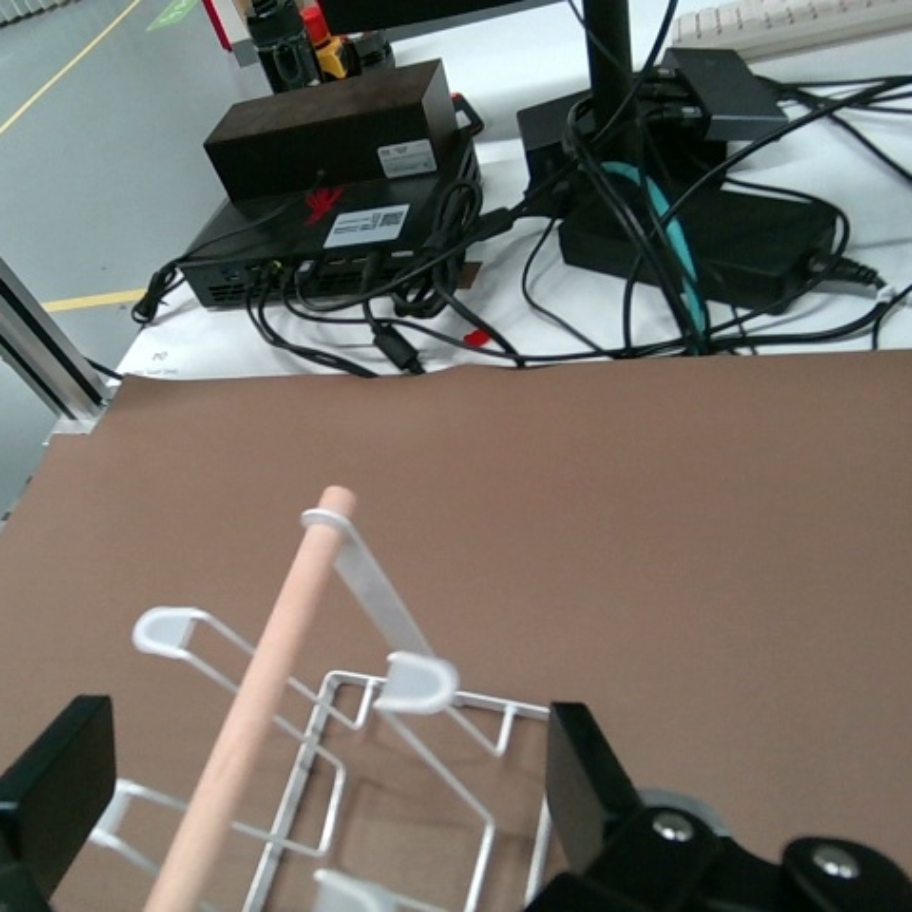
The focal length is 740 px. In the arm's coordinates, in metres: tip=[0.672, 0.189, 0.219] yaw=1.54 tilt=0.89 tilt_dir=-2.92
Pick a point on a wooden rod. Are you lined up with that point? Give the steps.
Wooden rod: pixel (202, 835)
Going straight down, the gripper lands: below the picture
Error right in the picture ≈ -0.055 m
Error up in the picture ≈ -0.002 m
Picture right, in the arm's axes = (cos(yaw), sin(yaw)) = (cos(1.54), sin(1.54)) = (0.031, 1.000)
Picture up, in the arm's axes = (-sin(yaw), cos(yaw)) = (-1.000, 0.031)
Move = error right × picture right + error up × picture up = -0.055 × (0.031, 1.000) + (-0.002) × (-1.000, 0.031) = (0.000, -0.055) m
Goal = tip + move = (0.672, 0.189) + (0.000, -0.055) = (0.672, 0.134) m
Distance to move = √(0.000² + (-0.055)²) = 0.055 m
Lined up (within 0.02 m)? 0.055 ≥ 0.02, so no
